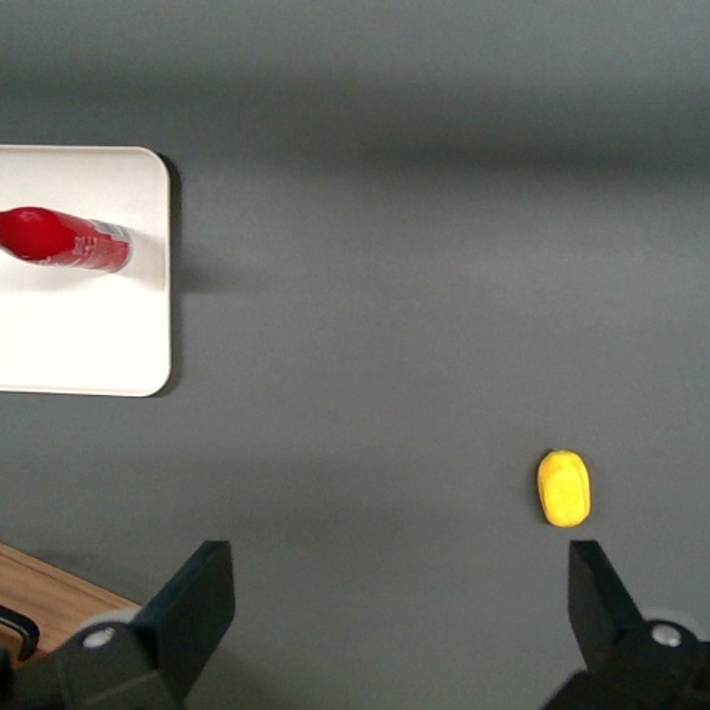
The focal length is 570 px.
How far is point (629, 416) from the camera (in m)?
0.60
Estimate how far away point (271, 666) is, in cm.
64.2
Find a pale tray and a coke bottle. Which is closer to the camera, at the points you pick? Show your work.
Pale tray: at (52, 342), depth ≈ 62.1 cm
Coke bottle: at (46, 235), depth ≈ 48.6 cm
Depths: 48.6 < 62.1
Closer: coke bottle
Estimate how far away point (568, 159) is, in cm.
58.4
